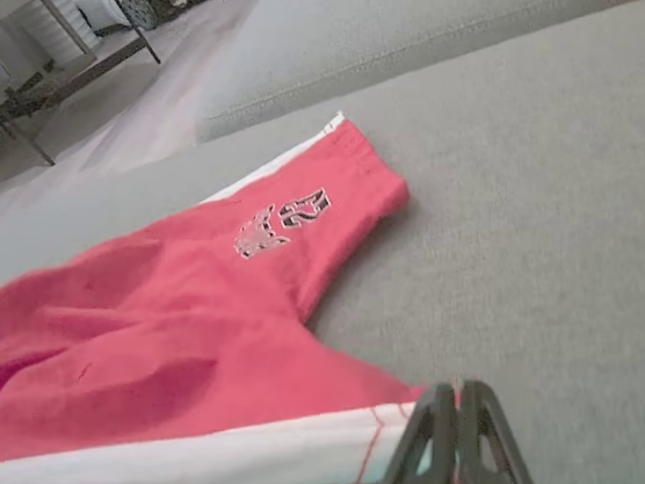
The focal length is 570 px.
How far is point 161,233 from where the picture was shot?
400 millimetres

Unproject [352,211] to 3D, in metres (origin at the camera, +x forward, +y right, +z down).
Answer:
(0.322, 0.016, -0.016)

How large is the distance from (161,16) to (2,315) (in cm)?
330.2

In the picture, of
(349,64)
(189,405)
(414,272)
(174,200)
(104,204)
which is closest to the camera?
(189,405)

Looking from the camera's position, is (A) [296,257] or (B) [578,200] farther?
(A) [296,257]

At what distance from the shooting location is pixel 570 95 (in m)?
0.34

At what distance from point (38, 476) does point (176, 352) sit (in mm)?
100

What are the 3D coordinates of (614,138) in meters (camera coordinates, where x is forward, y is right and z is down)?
(0.287, 0.150, -0.056)

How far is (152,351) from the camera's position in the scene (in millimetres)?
269

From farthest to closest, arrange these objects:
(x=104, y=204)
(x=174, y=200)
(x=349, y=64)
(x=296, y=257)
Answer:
1. (x=349, y=64)
2. (x=104, y=204)
3. (x=174, y=200)
4. (x=296, y=257)

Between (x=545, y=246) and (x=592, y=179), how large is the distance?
0.05 m

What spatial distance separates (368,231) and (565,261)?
0.375 feet

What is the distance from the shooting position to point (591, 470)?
0.18 m

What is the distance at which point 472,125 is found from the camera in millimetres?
361

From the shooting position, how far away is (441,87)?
432 mm

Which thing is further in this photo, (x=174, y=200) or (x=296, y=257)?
(x=174, y=200)

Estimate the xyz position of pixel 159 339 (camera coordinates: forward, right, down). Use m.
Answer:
(0.277, -0.073, 0.045)

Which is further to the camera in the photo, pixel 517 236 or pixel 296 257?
pixel 296 257

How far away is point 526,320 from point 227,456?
0.461 ft

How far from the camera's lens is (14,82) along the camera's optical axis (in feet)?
10.50

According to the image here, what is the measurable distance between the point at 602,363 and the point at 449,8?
0.55 metres

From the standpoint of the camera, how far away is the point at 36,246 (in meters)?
0.56

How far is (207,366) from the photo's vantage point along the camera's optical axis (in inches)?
10.10
